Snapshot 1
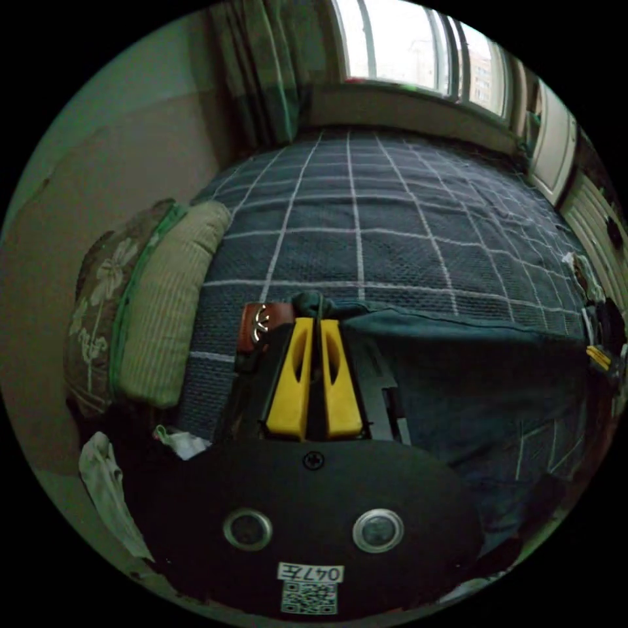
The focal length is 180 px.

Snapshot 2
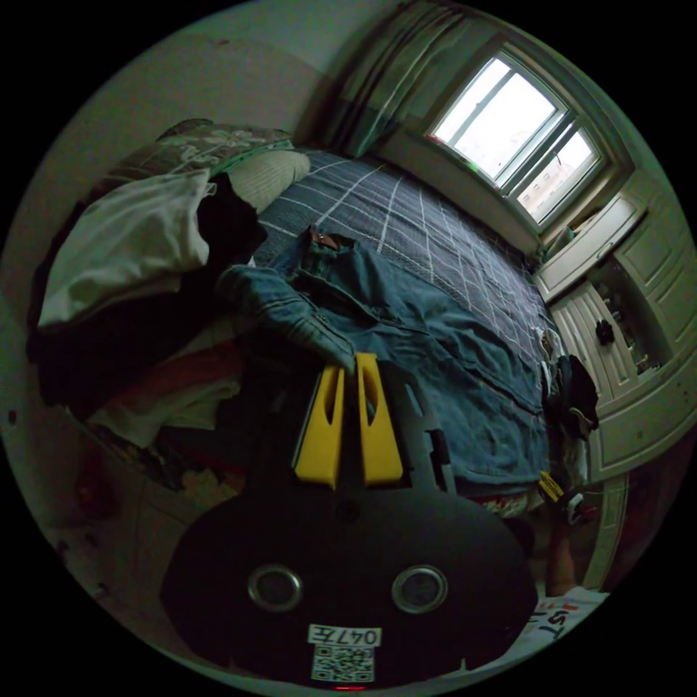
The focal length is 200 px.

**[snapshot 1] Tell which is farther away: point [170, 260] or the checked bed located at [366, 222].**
the checked bed located at [366, 222]

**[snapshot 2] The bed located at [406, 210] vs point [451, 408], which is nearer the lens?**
point [451, 408]

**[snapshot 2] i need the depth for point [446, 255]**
76.3 centimetres

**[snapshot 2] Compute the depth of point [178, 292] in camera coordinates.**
14.4 centimetres

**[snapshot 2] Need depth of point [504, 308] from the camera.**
86.1 centimetres

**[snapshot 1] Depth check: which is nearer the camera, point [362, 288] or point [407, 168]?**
point [362, 288]

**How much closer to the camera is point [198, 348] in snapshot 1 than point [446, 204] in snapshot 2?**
105.6 centimetres

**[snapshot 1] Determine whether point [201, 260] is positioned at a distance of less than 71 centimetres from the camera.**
yes

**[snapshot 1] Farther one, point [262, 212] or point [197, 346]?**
point [262, 212]

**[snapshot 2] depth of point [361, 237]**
54.3 centimetres

